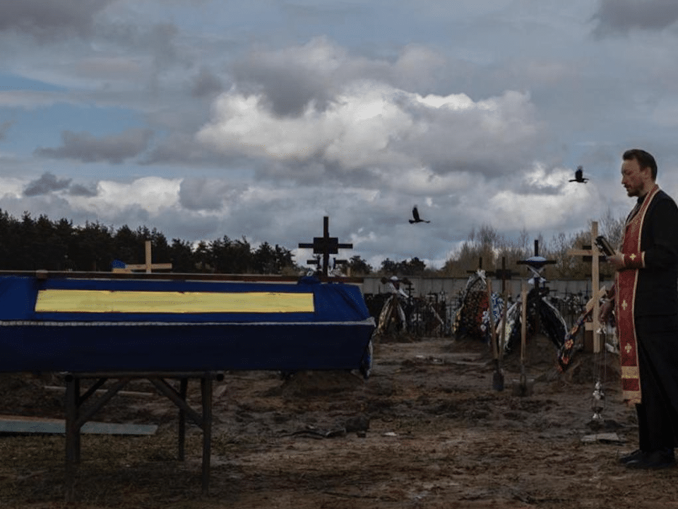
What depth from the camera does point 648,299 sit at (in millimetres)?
8184

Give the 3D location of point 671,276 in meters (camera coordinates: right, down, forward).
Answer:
(2.66, 0.18, 8.23)

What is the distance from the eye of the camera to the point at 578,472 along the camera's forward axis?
27.3 ft

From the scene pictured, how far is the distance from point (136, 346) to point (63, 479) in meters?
1.57

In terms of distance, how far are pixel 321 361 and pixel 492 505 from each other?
1595 mm

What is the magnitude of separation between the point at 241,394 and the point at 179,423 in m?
6.58

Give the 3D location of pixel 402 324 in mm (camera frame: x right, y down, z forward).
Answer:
(2041, 2221, 33027)

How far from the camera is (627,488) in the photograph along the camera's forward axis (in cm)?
748

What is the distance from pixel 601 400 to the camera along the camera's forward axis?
12.0 meters

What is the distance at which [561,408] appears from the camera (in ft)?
42.3

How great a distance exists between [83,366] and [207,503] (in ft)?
4.17

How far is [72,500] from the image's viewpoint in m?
7.18

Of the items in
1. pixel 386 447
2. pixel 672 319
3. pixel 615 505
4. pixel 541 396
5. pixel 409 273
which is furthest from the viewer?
pixel 409 273

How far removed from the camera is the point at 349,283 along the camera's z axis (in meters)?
7.78

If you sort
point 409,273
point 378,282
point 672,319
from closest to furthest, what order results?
point 672,319 → point 378,282 → point 409,273

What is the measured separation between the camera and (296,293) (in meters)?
7.60

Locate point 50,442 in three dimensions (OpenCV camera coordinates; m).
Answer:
(-2.88, 1.87, 10.40)

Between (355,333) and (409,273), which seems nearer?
(355,333)

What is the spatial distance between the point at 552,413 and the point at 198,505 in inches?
258

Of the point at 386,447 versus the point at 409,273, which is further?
the point at 409,273

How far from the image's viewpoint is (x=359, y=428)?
439 inches

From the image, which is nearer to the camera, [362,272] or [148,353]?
[148,353]

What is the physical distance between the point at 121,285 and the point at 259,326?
1.03 meters
